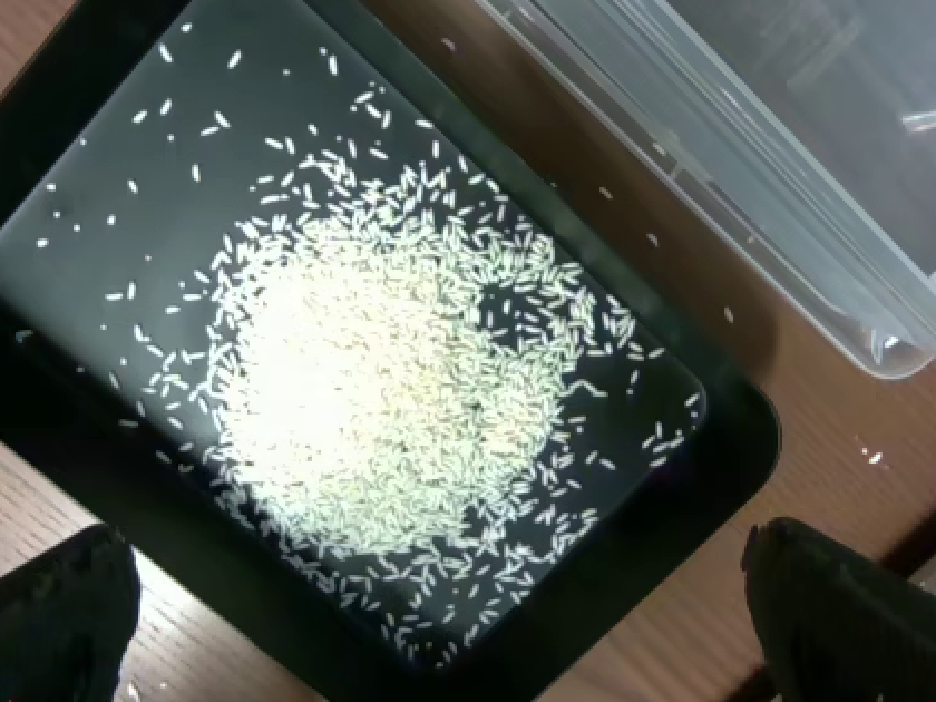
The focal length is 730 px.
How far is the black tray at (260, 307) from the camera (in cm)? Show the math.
Physical size ~ 27.9 cm
Edge pixels: (20, 76), (601, 636)
Size in pixels = sqrt((601 - 20)**2 + (636 - 76)**2) = 807 px
Distance from the camera = focal length * physical size / size in pixels = 730 * 27.9 / 807 = 25.2 cm
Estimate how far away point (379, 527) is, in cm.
29.1
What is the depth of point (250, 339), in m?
0.275
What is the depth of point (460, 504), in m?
0.289
